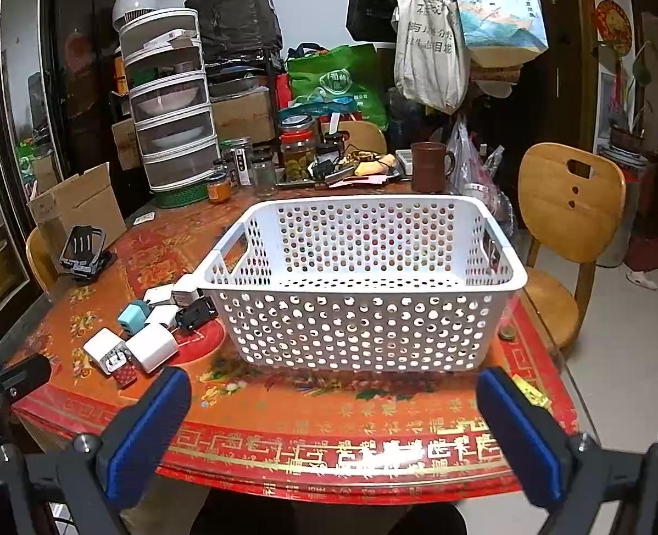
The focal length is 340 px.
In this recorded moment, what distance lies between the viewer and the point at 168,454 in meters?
0.288

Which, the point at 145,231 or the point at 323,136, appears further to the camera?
the point at 323,136

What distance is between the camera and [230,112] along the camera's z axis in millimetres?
1208

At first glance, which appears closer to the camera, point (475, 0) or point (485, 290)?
point (485, 290)

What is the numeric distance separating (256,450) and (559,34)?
2765mm

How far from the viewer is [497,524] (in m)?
0.682

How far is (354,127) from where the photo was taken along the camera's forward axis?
130.3 cm

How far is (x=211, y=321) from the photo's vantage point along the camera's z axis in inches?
18.67

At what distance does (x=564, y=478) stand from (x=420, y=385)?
0.299 metres

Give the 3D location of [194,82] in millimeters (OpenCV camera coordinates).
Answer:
(-397, -541, 827)

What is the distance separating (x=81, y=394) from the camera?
0.356 metres

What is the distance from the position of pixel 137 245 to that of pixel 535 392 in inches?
33.69

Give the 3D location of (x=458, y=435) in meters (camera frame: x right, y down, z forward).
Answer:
(0.124, 0.161, 0.278)

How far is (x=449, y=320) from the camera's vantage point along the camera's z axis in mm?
287

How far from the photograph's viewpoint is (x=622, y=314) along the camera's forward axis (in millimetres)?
1287

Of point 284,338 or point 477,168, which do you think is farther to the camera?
point 477,168

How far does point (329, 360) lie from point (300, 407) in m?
0.059

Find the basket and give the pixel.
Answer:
(360, 289)

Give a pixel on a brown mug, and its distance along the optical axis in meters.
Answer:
(428, 165), 0.783 meters

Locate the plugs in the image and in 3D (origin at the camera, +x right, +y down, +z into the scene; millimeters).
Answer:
(145, 333), at (-244, 87, 396)
